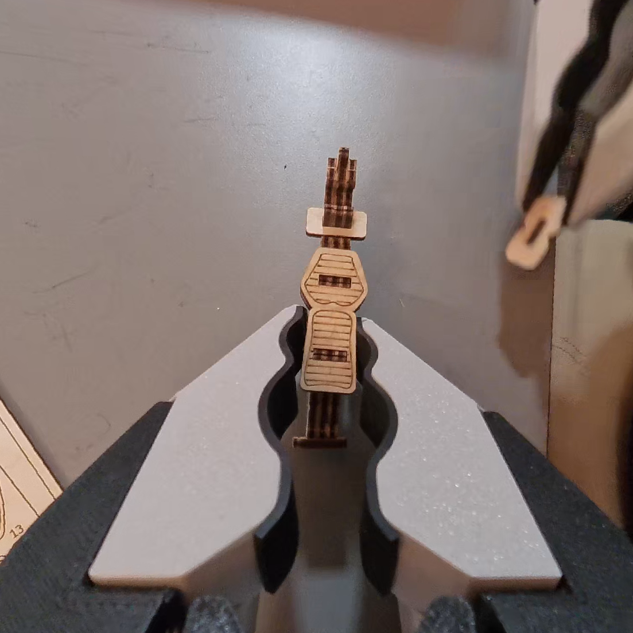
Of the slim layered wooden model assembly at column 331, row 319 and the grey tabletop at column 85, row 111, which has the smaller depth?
The slim layered wooden model assembly
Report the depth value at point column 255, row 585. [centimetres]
6.7 cm
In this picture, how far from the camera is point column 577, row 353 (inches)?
9.5 in
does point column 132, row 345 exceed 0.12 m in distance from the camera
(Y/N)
Y
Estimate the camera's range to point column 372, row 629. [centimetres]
12.9 cm
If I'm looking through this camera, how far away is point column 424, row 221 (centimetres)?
18.8 cm
